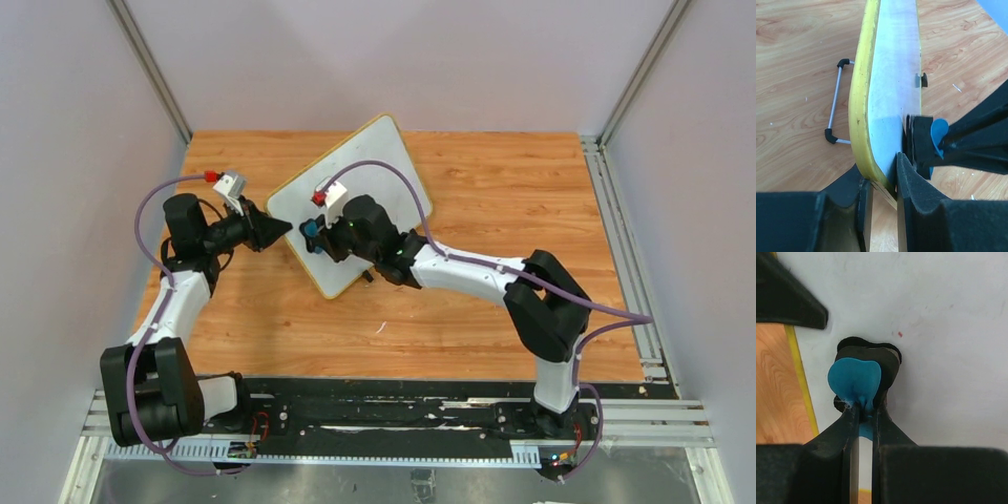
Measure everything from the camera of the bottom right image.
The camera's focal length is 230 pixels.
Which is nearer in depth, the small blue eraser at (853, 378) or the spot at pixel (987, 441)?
the small blue eraser at (853, 378)
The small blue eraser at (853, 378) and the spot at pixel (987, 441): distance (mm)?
116mm
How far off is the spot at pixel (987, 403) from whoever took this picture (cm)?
14.7cm
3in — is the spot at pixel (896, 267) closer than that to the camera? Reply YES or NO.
NO
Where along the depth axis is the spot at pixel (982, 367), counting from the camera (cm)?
13.2cm
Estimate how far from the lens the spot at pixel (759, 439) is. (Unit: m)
0.292m
